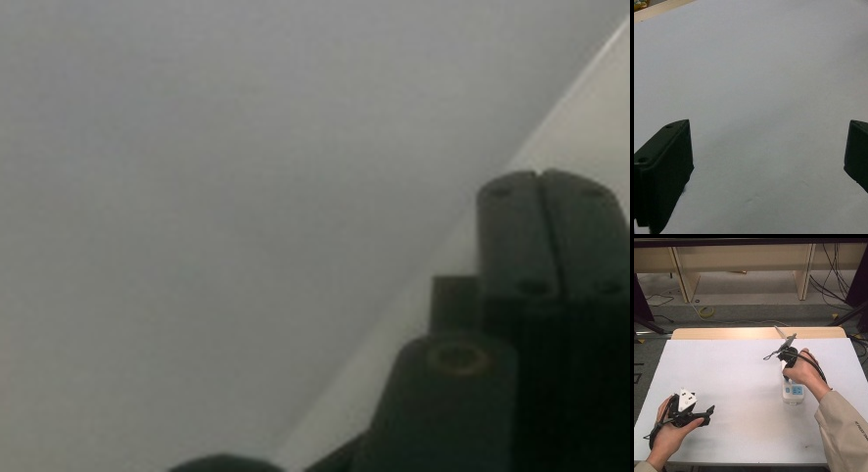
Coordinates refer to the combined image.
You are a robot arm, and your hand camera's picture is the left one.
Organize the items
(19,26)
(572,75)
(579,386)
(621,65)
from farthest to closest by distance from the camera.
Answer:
(19,26) → (572,75) → (621,65) → (579,386)

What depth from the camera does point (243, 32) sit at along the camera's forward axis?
0.491ft

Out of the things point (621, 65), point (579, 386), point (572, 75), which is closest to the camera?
point (579, 386)

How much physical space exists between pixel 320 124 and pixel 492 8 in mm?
40

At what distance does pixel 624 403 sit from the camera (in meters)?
0.073

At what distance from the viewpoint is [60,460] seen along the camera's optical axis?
0.166 m

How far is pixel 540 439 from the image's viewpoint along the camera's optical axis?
77mm

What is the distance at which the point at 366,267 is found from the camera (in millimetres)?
149

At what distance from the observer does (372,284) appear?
5.86 inches

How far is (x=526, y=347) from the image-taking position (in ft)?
0.242

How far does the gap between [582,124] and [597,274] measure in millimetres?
44

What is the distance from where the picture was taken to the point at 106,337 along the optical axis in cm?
16.2

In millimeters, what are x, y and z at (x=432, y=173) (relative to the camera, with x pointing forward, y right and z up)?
(144, 23, 12)

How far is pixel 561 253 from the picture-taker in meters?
0.078

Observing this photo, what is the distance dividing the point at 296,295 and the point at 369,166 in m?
0.029

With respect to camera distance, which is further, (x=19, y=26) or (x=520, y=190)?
(x=19, y=26)

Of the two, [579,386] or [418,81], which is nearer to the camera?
[579,386]

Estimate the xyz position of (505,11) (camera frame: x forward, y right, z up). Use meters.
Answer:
(0.138, 0.036, 0.042)

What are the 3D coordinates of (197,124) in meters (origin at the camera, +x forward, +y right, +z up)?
(0.153, -0.022, 0.022)

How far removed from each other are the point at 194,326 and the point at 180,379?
0.42 inches

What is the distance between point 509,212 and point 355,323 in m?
0.069

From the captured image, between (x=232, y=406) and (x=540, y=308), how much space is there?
0.096 metres
